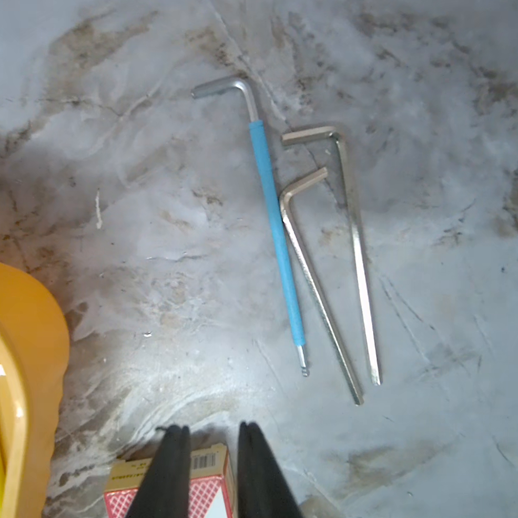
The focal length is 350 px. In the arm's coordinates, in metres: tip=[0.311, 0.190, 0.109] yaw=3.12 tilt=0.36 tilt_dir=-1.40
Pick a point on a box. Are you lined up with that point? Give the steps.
Box: pixel (39, 353)
Where the gripper would land: (229, 322)
Error right in the image ~ -0.077 m
Error up in the image ~ 0.001 m
Image right, in the arm's axes = (cos(yaw), sin(yaw)) = (cos(3.12), sin(3.12)) = (-1.000, 0.022)
Image up, in the arm's axes = (-sin(yaw), cos(yaw)) = (-0.022, -1.000)
Move = error right * image right + error up * image up = -0.077 * (-1.000, 0.022) + 0.001 * (-0.022, -1.000) = (0.077, -0.003) m
Goal = tip + move = (0.311, 0.190) + (0.077, -0.003) = (0.388, 0.187) m
Length of the move = sqrt(0.077**2 + (-0.003)**2) = 0.077 m
Lined up (within 0.02 m)? 0.077 >= 0.02, so no
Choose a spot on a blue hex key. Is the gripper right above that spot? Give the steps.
Blue hex key: pixel (277, 222)
Where the gripper would land: (229, 322)
Error right in the image ~ 0.024 m
Error up in the image ~ 0.051 m
Image right, in the arm's axes = (cos(yaw), sin(yaw)) = (cos(3.12), sin(3.12)) = (-1.000, 0.022)
Image up, in the arm's axes = (-sin(yaw), cos(yaw)) = (-0.022, -1.000)
Move = error right * image right + error up * image up = 0.024 * (-1.000, 0.022) + 0.051 * (-0.022, -1.000) = (-0.025, -0.050) m
Goal = tip + move = (0.311, 0.190) + (-0.025, -0.050) = (0.286, 0.140) m
Length of the move = sqrt((-0.025)**2 + (-0.050)**2) = 0.056 m
Lined up (within 0.02 m)? 0.056 >= 0.02, so no
